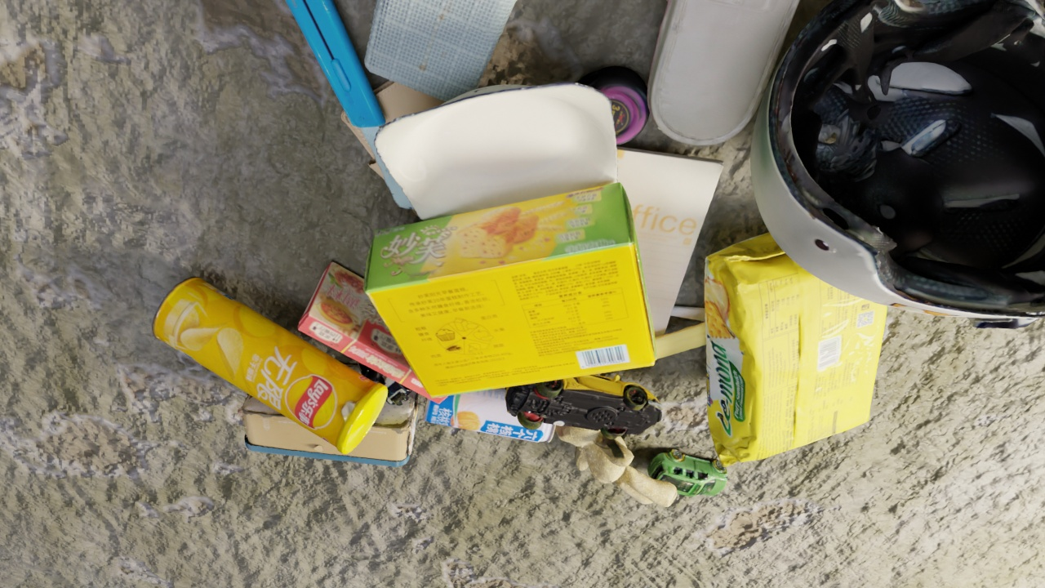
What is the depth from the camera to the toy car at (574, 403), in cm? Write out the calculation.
Opposite edges: (505, 406), (659, 406)
Physical span across the line of sight ≈ 14.8 cm
Span in pixels = 659 − 505 = 154 px
Focal length ≈ 750 px
Depth = focal length × physical span ÷ span in pixels = 750 × 14.8 ÷ 154 = 72.1 cm
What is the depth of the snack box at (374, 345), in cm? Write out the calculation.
Opposite edges: (299, 321), (444, 398)
Physical span across the line of sight ≈ 15.5 cm
Span in pixels = √((444 − 299)² + (398 − 321)²) = 164 px
Depth = focal length × physical span ÷ span in pixels = 750 × 15.5 ÷ 164 = 70.9 cm
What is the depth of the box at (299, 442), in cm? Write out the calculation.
Opposite edges: (243, 426), (416, 426)
Physical span across the line of sight ≈ 17.7 cm
Span in pixels = 416 − 243 = 173 px
Depth = focal length × physical span ÷ span in pixels = 750 × 17.7 ÷ 173 = 76.7 cm
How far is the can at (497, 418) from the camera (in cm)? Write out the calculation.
Opposite edges: (426, 403), (554, 426)
Physical span across the line of sight ≈ 13.4 cm
Span in pixels = √((554 − 426)² + (426 − 403)²) = 130 px
Depth = focal length × physical span ÷ span in pixels = 750 × 13.4 ÷ 130 = 77.3 cm
